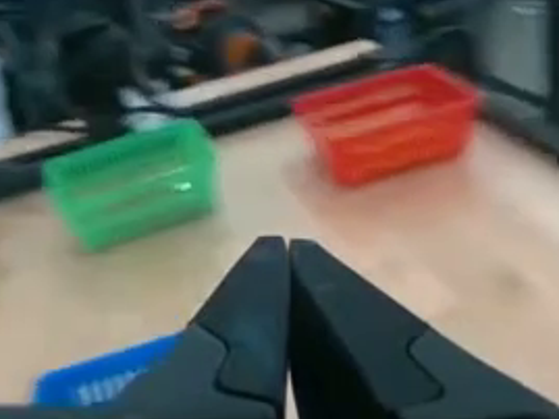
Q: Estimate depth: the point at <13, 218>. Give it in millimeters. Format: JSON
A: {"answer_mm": 678}
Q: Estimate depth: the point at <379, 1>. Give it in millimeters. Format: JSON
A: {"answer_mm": 2256}
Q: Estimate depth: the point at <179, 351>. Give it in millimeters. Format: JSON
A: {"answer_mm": 68}
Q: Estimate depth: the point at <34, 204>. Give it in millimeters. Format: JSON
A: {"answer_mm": 699}
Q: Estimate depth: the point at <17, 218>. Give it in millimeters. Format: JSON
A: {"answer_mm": 677}
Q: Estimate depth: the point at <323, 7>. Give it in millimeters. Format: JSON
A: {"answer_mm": 2378}
